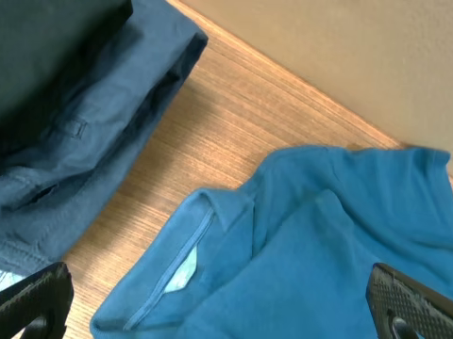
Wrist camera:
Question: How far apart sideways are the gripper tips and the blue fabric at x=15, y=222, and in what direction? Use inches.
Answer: Left by 5.4 inches.

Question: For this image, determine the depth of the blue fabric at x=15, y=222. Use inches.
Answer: 8.0 inches.

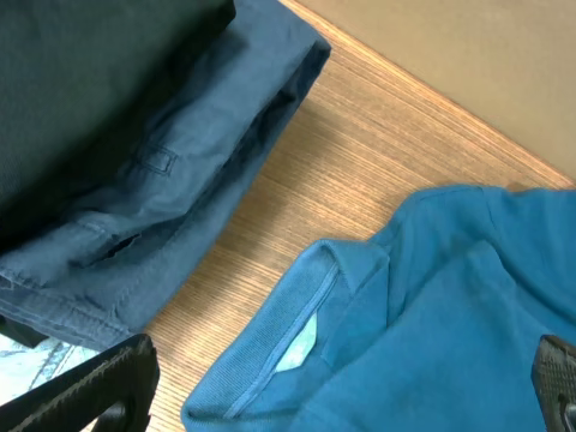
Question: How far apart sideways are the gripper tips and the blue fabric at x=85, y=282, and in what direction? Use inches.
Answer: Left by 5.4 inches.

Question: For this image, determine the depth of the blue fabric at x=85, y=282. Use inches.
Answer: 8.0 inches.

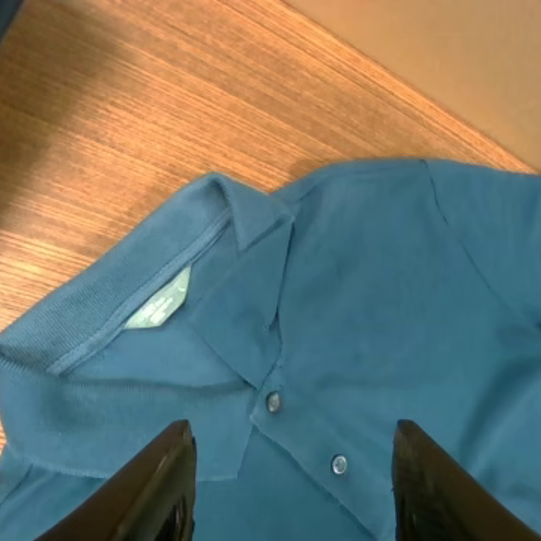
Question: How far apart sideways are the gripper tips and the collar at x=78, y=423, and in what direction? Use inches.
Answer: Left by 4.3 inches.

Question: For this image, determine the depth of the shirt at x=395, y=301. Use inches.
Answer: 14.0 inches.

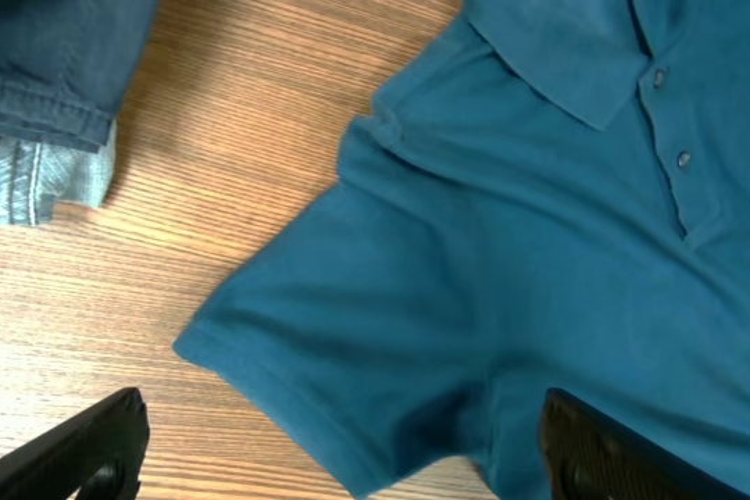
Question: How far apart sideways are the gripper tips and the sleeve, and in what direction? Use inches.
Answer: Left by 0.3 inches.

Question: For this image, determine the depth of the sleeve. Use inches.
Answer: 10.6 inches.

